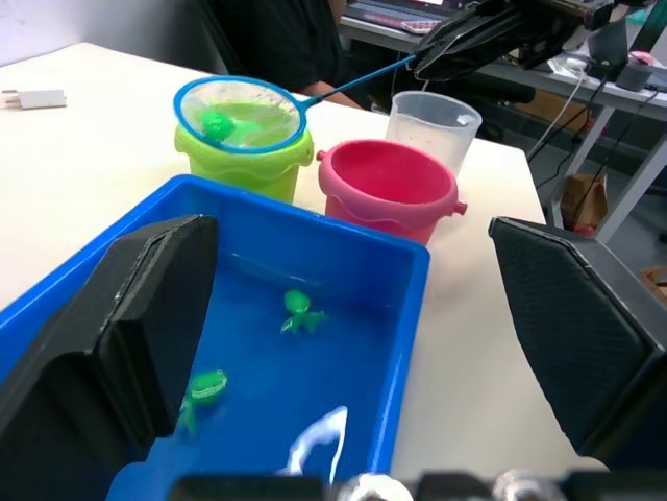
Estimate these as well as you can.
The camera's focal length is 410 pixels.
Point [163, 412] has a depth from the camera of 6.7 centimeters.
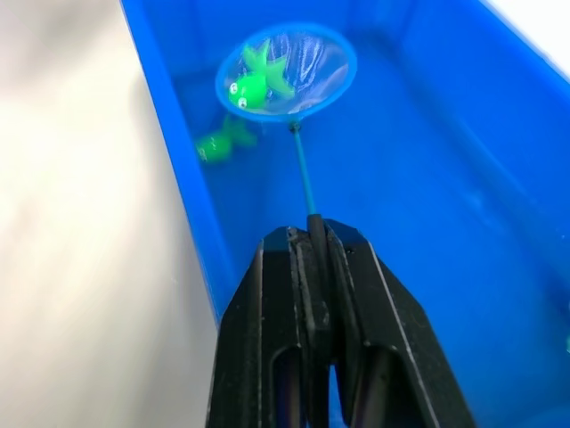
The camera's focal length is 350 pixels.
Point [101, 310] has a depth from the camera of 17.2 centimeters.
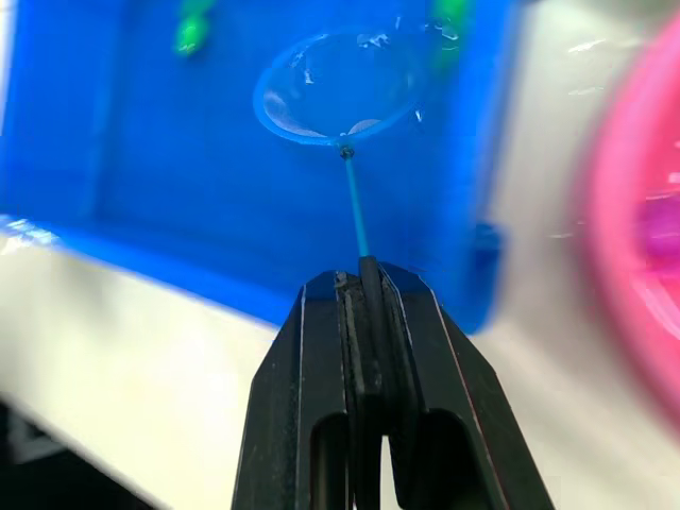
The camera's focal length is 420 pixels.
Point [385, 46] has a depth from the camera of 16.9 centimeters.
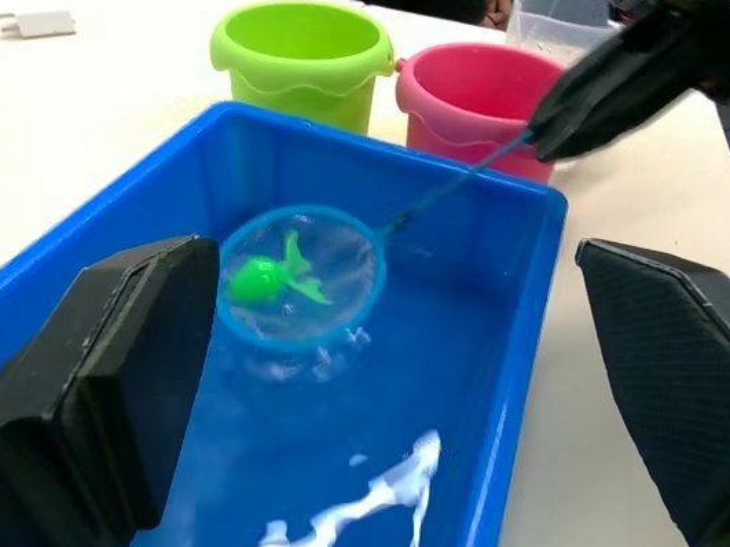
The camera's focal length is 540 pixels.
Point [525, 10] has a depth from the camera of 38.4 centimeters.
